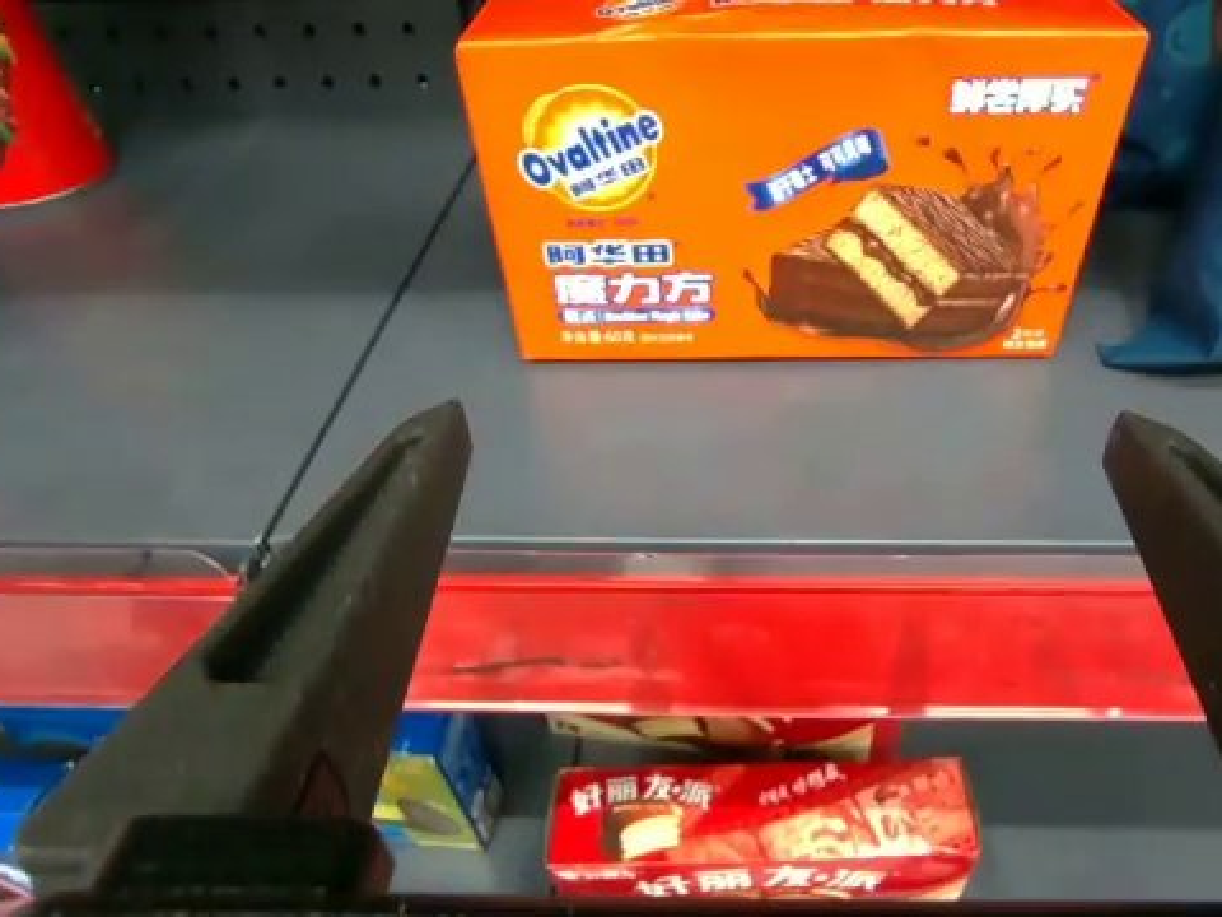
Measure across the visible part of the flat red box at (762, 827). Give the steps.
True span ~ 24.7 cm
Endpoints: (548, 827), (978, 827)
Apparent span = 978 - 548 = 430 px
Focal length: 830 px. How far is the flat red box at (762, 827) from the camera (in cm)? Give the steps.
Depth = focal length * true span / apparent span = 830 * 24.7 / 430 = 47.7 cm
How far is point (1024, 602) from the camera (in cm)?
21.3
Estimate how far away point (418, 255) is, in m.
0.333
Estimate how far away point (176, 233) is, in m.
0.348
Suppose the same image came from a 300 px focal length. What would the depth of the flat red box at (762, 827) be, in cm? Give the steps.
Depth = focal length * true span / apparent span = 300 * 24.7 / 430 = 17.2 cm
